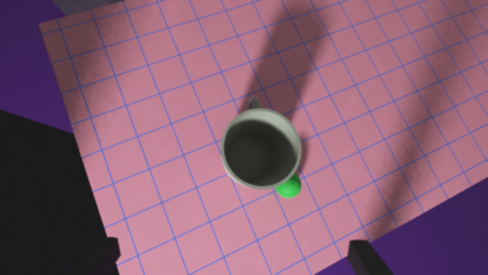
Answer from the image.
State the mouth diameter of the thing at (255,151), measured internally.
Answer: ~9.0cm
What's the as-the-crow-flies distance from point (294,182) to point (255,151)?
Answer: ~8.4cm
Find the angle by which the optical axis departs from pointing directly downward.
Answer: ~13°
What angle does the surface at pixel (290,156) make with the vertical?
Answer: ~1°
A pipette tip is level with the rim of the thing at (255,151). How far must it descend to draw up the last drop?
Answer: ~12.1cm
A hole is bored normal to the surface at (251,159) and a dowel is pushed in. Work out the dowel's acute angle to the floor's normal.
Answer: ~0°
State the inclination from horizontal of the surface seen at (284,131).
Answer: ~89°
